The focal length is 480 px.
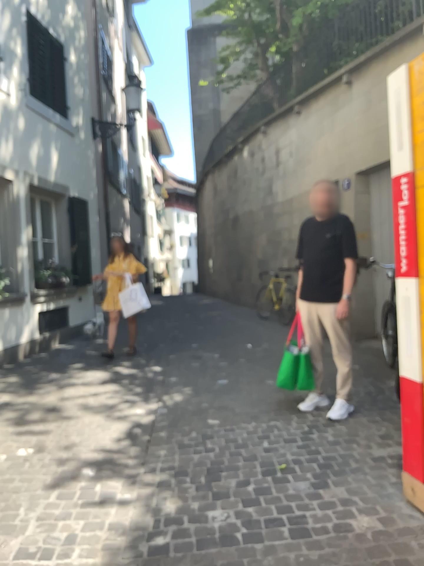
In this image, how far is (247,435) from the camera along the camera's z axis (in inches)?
137

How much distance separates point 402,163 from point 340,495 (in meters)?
1.73

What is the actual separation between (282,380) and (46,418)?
2.04m

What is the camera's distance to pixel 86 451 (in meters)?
3.36

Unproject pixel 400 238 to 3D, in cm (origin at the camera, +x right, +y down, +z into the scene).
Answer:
(90, -21, 232)

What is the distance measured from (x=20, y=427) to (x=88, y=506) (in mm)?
1536

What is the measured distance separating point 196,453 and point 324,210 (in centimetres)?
206

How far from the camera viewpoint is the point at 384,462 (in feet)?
9.45

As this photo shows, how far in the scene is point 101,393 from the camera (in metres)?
4.83

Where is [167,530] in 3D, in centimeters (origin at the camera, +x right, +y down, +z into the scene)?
(-22, 121, 234)

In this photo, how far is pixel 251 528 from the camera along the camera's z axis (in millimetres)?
2305

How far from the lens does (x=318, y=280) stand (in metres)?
3.75

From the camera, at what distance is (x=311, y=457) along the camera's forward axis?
9.93 feet

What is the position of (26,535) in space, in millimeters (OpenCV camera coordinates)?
(-902, 1227, 2318)

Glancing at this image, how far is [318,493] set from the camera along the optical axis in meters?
2.59

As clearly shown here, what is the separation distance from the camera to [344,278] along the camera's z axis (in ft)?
12.3

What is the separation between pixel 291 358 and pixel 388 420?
920mm
